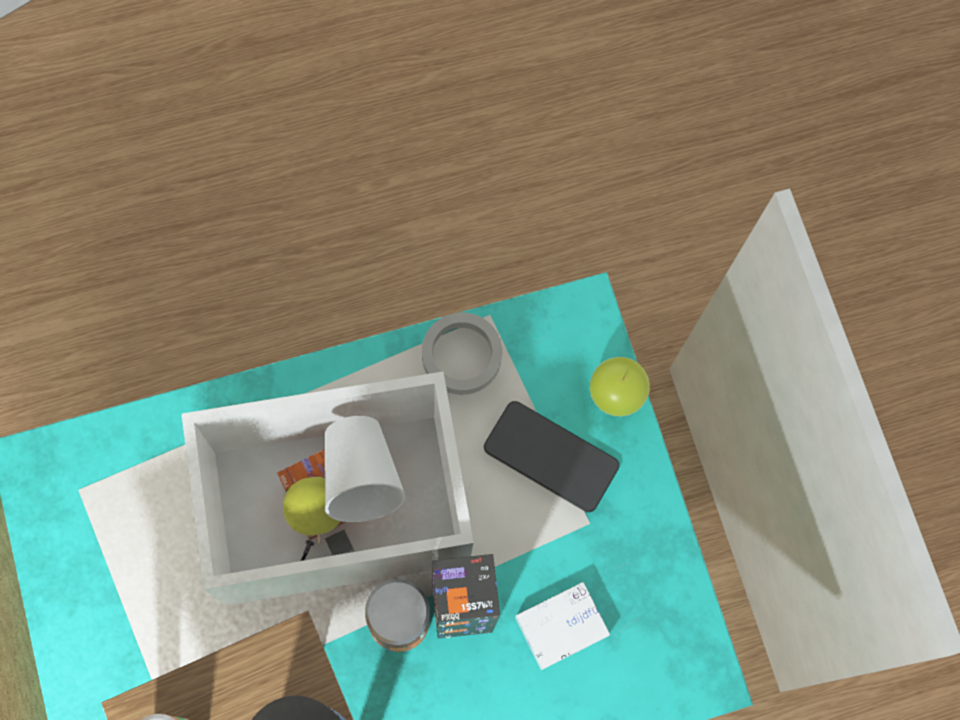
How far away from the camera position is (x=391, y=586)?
163.2cm

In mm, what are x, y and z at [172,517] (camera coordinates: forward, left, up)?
(1756, 377, -193)

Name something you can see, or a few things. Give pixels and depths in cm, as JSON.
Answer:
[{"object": "cup", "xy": [359, 466], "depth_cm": 158.3}, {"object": "box", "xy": [562, 625], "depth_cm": 171.0}]

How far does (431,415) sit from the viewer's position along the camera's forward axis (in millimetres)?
1785

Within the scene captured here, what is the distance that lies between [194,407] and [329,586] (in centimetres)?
28.6

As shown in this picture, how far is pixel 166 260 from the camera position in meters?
2.605

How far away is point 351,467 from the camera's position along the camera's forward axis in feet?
5.194

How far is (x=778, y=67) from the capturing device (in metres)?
2.754

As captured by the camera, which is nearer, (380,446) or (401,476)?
(380,446)

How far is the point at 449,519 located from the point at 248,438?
26.5 centimetres

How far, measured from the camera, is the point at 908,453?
2553 millimetres

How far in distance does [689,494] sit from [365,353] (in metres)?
0.900

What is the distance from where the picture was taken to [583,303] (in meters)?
1.851

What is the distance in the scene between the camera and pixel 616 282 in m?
2.623

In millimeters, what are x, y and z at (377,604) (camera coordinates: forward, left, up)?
(1626, 116, -278)

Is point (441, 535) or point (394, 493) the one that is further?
point (441, 535)

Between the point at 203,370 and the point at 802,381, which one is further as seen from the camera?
the point at 203,370

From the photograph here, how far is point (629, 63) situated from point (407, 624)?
57.80 inches
